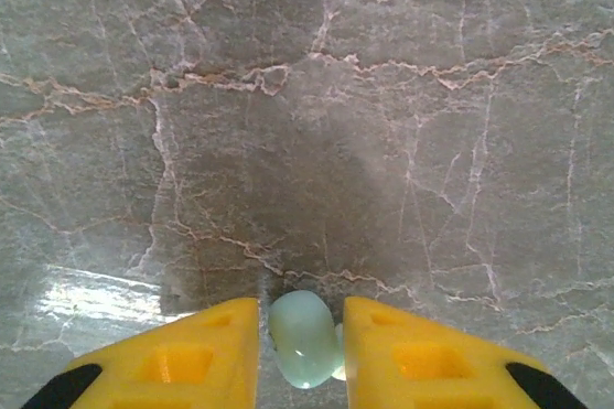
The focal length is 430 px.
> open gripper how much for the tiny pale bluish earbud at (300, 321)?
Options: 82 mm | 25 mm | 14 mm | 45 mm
14 mm
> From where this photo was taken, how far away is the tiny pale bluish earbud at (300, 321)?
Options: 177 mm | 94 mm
94 mm
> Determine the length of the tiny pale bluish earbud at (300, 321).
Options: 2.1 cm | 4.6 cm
2.1 cm
